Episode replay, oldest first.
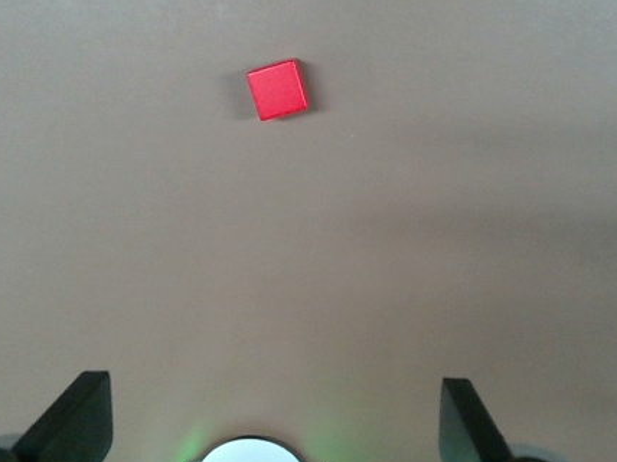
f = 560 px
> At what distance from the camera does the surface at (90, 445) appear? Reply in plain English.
Its depth is about 143 mm.
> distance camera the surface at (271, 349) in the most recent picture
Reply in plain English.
694 mm.
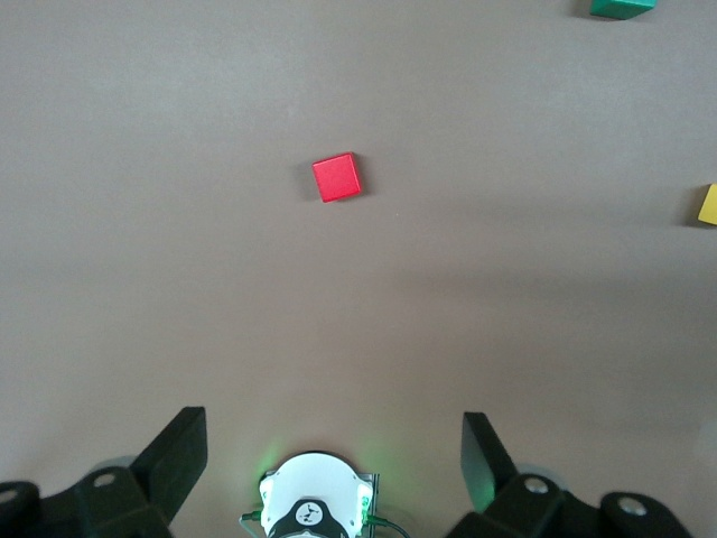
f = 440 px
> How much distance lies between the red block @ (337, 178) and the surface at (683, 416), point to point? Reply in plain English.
My estimate is 658 mm.
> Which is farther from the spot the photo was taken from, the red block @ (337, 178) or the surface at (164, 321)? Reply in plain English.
The more distant is the surface at (164, 321).
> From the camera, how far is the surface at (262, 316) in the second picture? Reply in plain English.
Around 640 mm.
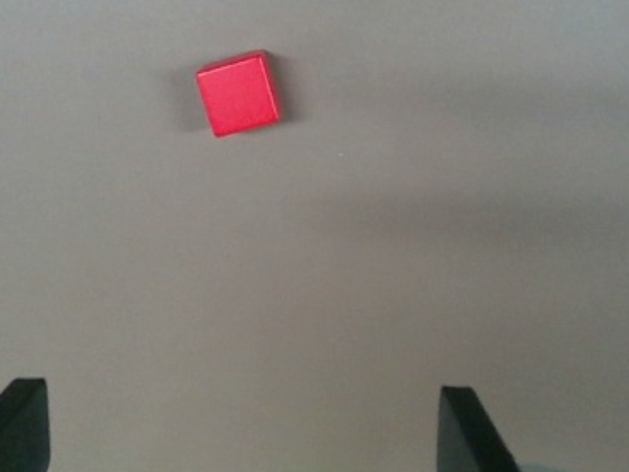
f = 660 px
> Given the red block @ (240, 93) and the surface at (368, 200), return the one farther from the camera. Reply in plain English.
The surface at (368, 200) is the more distant one.
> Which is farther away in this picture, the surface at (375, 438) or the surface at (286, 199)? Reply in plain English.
The surface at (375, 438) is more distant.
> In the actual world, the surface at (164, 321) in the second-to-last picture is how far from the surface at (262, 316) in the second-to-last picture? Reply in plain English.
Close to 149 mm.
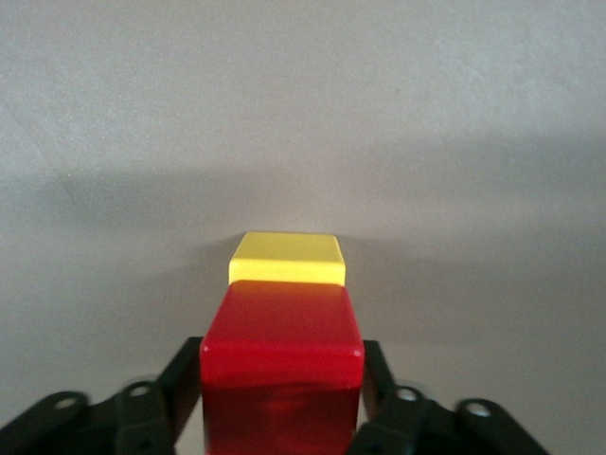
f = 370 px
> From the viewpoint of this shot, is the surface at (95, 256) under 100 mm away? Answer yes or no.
No
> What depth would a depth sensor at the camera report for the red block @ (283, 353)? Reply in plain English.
It's about 118 mm away.
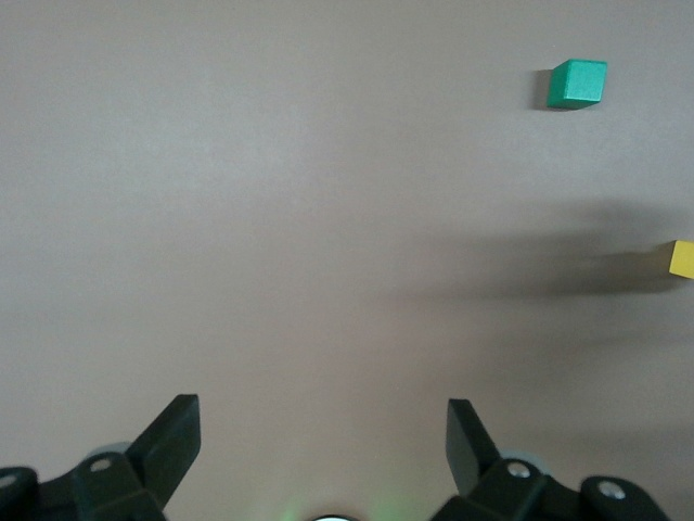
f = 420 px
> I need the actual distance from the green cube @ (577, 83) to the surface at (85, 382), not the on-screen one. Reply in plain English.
That's roughly 840 mm.
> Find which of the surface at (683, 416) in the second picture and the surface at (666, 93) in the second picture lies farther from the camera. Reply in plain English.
The surface at (683, 416) in the second picture, it's more distant.
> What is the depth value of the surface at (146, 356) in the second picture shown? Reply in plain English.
Roughly 664 mm.
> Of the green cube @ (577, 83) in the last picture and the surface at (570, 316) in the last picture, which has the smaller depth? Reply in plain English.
I'd say the green cube @ (577, 83) in the last picture.
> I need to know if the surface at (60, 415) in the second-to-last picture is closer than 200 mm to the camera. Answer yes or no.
Yes
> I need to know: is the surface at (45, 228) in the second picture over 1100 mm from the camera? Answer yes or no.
No
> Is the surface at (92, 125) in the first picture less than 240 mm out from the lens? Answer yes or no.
No
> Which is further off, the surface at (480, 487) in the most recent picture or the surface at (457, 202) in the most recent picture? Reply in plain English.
The farther one is the surface at (457, 202) in the most recent picture.
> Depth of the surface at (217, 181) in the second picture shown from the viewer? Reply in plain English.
The camera is 581 mm from the surface at (217, 181) in the second picture shown.
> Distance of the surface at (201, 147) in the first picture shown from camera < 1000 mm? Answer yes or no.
Yes
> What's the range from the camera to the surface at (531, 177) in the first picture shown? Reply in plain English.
I'd estimate 617 mm.
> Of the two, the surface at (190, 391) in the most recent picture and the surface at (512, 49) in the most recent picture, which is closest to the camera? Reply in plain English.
The surface at (512, 49) in the most recent picture is nearer the lens.
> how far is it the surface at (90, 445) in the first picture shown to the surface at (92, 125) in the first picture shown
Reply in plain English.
roughly 524 mm
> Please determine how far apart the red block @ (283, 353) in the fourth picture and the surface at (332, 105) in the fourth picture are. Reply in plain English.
About 128 mm.
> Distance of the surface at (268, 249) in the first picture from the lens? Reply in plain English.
Depth: 651 mm.
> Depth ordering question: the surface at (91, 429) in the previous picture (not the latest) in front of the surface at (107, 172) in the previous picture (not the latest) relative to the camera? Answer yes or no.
Yes
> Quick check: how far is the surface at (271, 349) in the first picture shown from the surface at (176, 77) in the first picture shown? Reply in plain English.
That's roughly 340 mm.
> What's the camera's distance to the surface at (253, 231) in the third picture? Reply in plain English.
About 553 mm from the camera.
